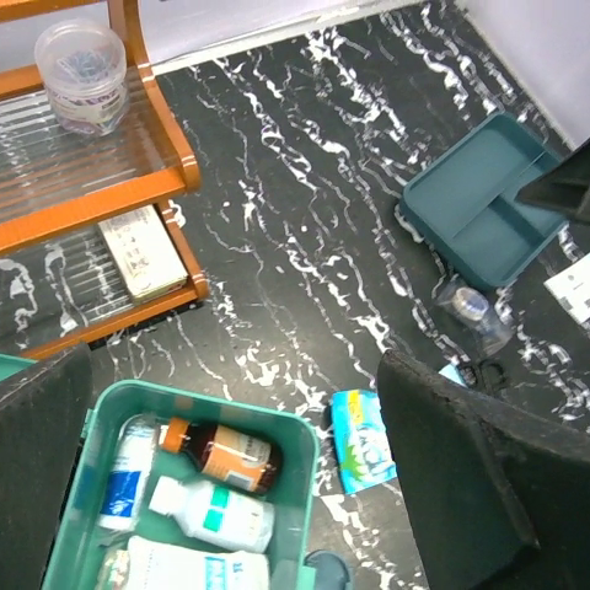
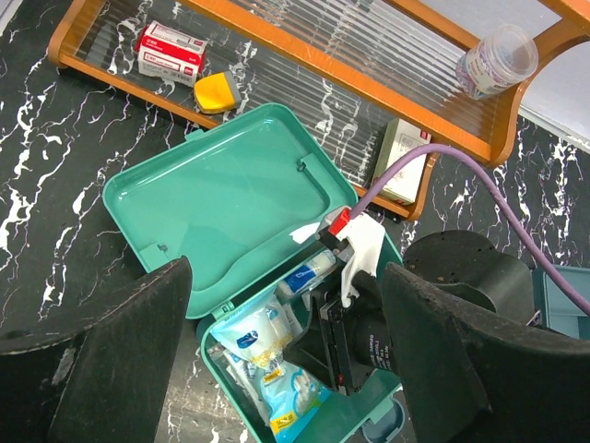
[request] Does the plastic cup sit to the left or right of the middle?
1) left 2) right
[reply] 2)
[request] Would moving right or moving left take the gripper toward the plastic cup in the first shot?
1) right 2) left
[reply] 2)
